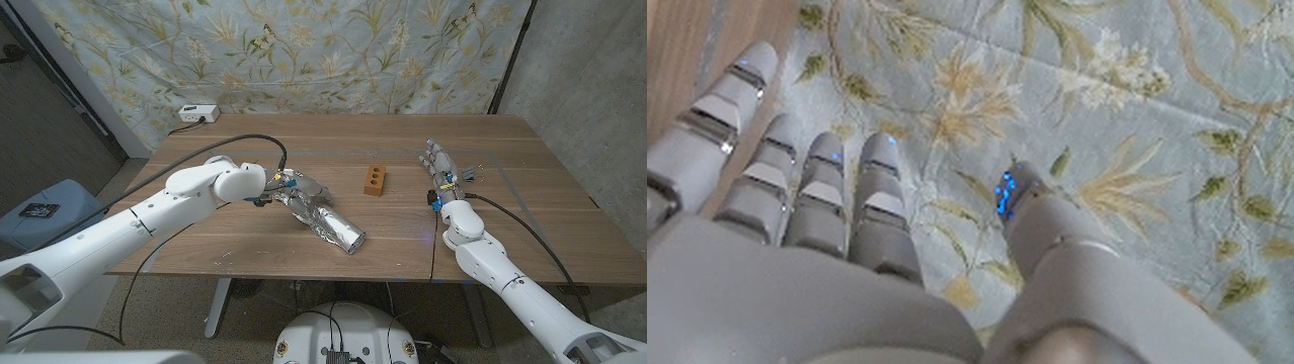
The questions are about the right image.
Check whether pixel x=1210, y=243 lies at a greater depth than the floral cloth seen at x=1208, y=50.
Yes

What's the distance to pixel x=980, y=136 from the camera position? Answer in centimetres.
54.8 cm

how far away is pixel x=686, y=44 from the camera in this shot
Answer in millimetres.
205 mm

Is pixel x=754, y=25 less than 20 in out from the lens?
Yes

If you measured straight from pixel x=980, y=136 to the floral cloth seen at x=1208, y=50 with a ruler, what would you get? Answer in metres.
0.226 m

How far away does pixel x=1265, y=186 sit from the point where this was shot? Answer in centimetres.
60.4 cm

